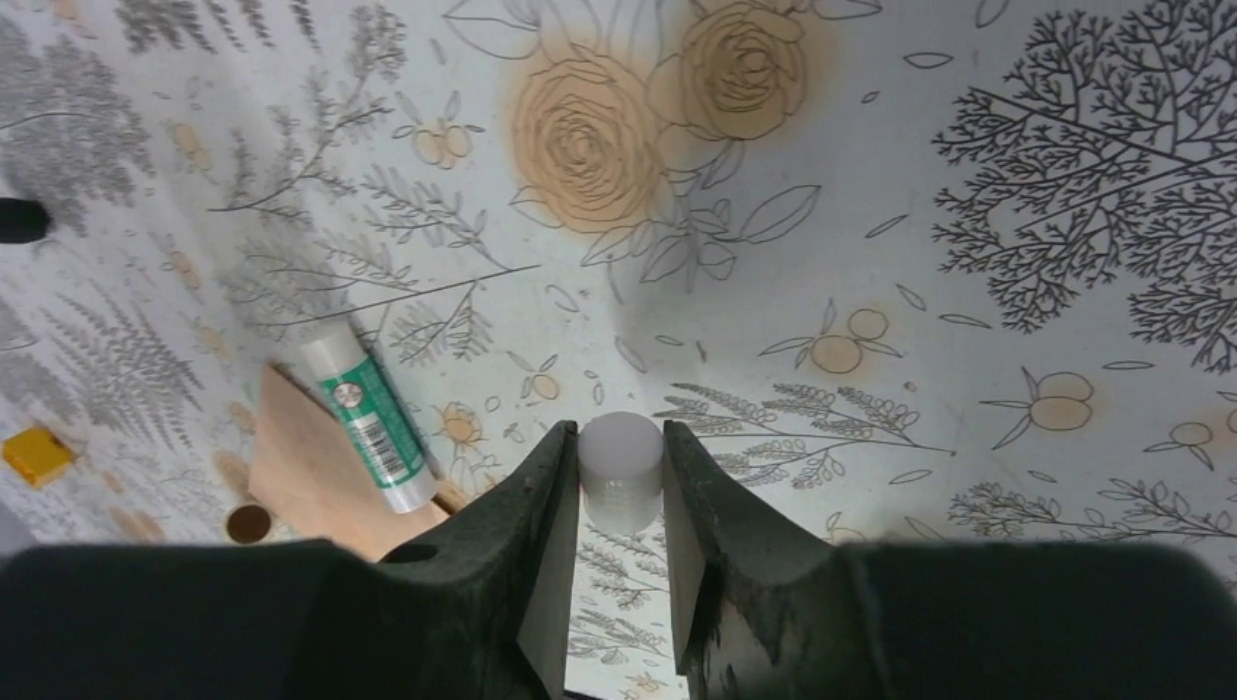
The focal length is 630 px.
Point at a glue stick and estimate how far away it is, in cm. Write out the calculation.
Pixel: (349, 379)
Opposite edges: (321, 327), (418, 507)
Span in pixels = sqrt((418 - 321)^2 + (507 - 327)^2) = 204 px
True span ≈ 7.5 cm
Depth = focal length * true span / span in pixels = 630 * 7.5 / 204 = 23.2 cm
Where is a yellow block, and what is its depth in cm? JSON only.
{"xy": [37, 452], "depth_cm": 41.6}
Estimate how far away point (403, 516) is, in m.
0.266
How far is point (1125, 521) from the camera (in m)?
0.140
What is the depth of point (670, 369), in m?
0.173
